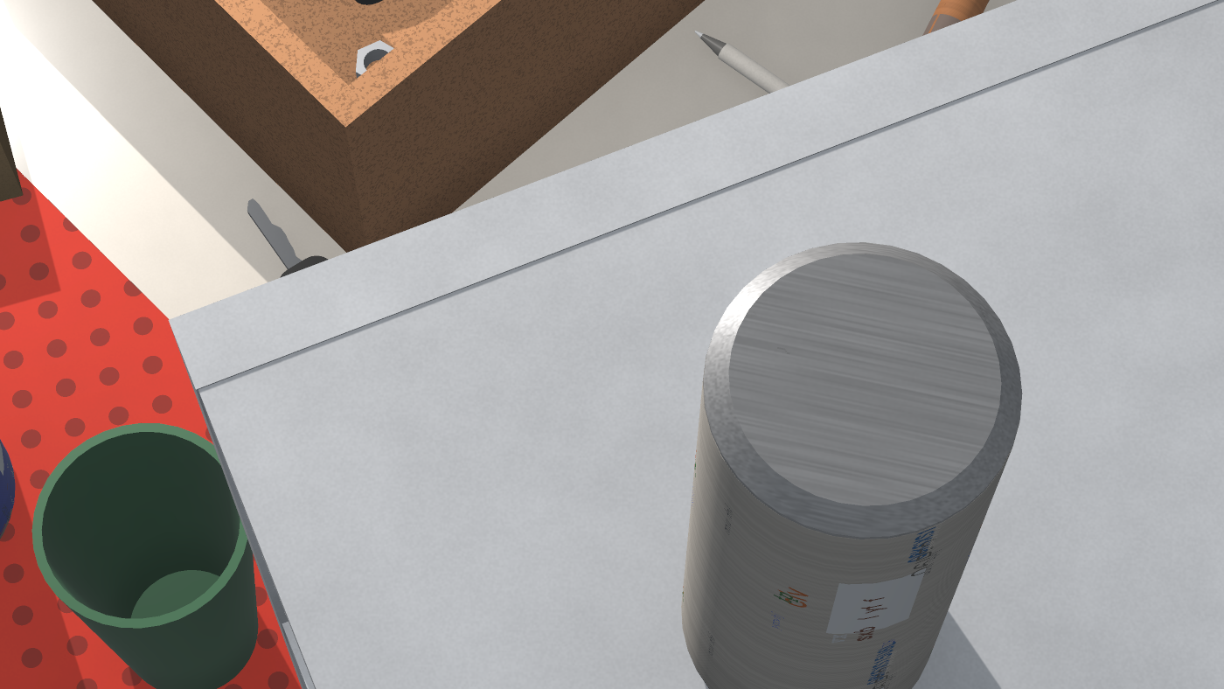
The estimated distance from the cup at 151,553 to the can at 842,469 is 52.8 cm.
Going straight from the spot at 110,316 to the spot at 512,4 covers 19.7 cm.
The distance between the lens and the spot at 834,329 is 45.2 cm.
